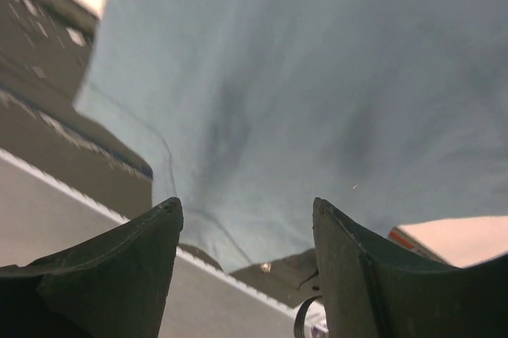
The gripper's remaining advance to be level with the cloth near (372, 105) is 0.034 m.
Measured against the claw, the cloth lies right.
